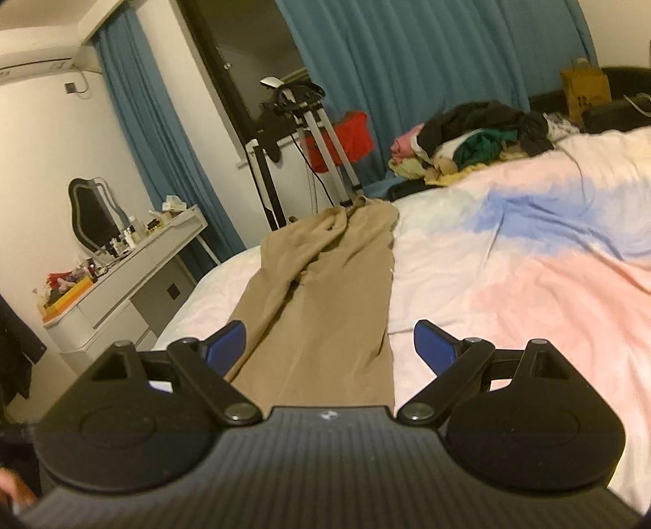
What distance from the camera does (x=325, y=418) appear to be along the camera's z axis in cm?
5.4

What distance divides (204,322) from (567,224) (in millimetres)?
655

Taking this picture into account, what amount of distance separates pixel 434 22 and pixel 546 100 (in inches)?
29.00

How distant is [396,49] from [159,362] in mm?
1678

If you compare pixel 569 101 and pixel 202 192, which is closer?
pixel 569 101

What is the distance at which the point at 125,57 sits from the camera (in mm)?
1409

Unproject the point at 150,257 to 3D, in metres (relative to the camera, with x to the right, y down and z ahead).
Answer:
(-0.911, 0.023, 1.342)

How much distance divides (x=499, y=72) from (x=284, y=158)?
1342 millimetres

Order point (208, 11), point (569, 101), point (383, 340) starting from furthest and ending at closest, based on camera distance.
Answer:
point (208, 11)
point (569, 101)
point (383, 340)

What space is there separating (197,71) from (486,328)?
6.695ft

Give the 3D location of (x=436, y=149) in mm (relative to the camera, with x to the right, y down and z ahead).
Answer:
(442, -429, 1153)

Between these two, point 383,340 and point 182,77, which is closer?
point 383,340

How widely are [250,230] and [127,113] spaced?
4.107 ft

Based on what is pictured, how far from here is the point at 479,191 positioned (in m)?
0.536

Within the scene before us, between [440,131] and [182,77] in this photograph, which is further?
[182,77]

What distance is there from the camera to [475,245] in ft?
1.374

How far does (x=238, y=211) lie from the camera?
1.961 meters

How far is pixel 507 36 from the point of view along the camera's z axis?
3.516ft

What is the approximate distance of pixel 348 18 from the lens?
1.238m

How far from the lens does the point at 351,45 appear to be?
1.319 metres

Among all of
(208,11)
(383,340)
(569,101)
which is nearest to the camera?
(383,340)

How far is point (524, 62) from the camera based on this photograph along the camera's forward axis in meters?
1.137

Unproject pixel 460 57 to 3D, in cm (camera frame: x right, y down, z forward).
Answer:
(67.8, -101.9, 122.8)
